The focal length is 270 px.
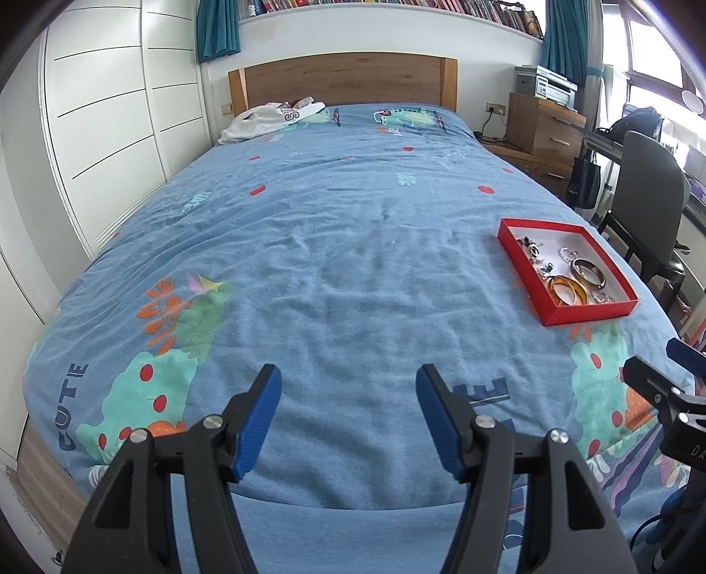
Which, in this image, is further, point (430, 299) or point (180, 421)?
point (430, 299)

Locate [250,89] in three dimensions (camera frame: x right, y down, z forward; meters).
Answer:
(-0.690, -1.454, 1.390)

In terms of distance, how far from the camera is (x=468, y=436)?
0.068 meters

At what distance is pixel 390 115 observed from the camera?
1.208 metres

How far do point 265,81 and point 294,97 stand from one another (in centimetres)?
25.3

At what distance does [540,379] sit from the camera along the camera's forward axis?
224 mm

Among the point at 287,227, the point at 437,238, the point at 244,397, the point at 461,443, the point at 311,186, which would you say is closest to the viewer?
the point at 461,443

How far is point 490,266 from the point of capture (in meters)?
0.349

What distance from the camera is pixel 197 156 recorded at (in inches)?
59.93

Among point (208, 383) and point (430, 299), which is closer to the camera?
point (208, 383)

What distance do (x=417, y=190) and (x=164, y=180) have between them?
1.459m

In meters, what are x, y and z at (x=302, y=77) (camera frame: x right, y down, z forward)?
(-0.317, -1.468, 1.355)

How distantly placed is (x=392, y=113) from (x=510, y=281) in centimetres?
132.2

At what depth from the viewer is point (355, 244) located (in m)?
0.397

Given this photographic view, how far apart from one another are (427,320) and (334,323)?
104 millimetres

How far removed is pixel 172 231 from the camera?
1.583 ft

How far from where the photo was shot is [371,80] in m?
1.360

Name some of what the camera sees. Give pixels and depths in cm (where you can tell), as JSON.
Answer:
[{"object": "box", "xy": [591, 311]}, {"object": "bed", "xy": [336, 247], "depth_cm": 39.5}]
